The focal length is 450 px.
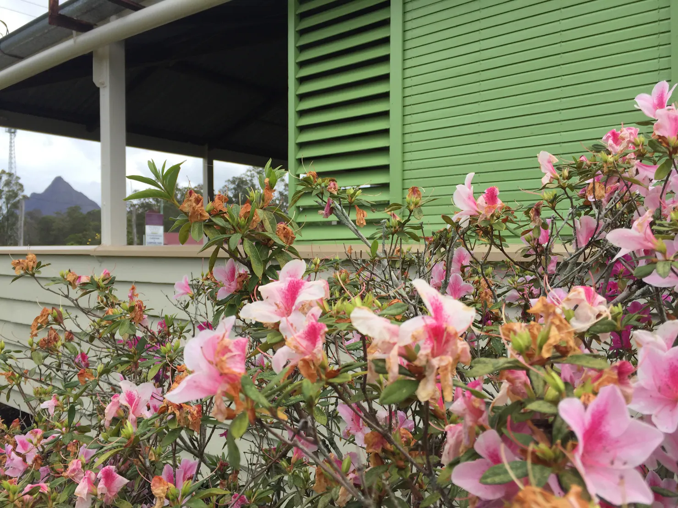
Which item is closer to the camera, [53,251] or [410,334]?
[410,334]

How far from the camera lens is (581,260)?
171cm

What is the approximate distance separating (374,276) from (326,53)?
158 cm

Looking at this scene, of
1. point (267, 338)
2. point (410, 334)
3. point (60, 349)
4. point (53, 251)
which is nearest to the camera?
point (410, 334)

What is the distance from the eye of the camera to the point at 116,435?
1179 millimetres

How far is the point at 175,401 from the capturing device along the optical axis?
55 centimetres

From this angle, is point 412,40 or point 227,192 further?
point 412,40

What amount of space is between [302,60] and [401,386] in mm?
2599

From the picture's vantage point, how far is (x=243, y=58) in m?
4.99

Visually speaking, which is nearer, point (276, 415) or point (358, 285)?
point (276, 415)

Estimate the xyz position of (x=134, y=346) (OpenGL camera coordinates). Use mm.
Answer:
(-796, -359, -1766)

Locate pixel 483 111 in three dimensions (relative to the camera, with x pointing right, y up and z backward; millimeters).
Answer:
(691, 684, -2174)

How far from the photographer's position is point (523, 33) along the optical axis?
2.06 m

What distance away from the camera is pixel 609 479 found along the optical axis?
15.9 inches

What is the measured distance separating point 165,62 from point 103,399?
12.2ft

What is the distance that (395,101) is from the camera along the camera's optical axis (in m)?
2.39

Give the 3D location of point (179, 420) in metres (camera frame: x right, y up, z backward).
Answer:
(-0.38, -0.40, -1.09)

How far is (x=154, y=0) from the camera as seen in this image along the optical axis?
3.06 m

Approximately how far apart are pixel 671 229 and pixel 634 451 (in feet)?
1.56

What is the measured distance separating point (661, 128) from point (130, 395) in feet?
4.43

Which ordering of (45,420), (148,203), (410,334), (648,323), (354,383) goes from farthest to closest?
(148,203) → (45,420) → (648,323) → (354,383) → (410,334)

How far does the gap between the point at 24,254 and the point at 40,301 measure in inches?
21.2

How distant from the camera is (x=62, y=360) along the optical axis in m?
2.69
